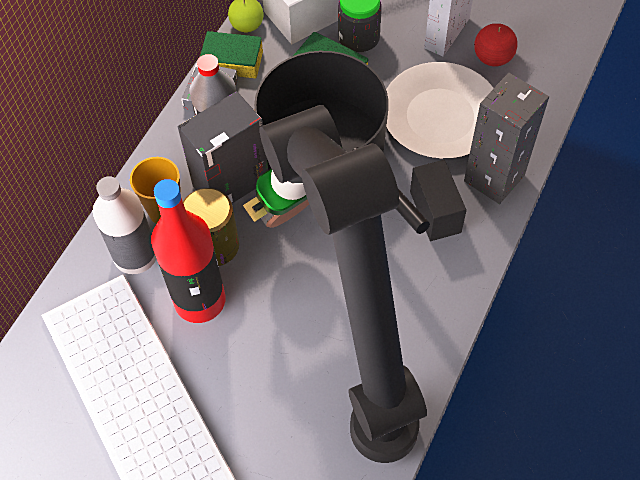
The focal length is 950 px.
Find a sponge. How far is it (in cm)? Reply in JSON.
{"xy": [235, 52], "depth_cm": 155.9}
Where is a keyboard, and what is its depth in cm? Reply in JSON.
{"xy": [133, 388], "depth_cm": 130.1}
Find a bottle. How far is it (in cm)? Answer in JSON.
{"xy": [123, 227], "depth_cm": 128.9}
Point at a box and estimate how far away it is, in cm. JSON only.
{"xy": [225, 147], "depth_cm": 133.5}
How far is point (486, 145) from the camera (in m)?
1.361
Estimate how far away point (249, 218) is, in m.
1.448
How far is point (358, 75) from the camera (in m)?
1.474
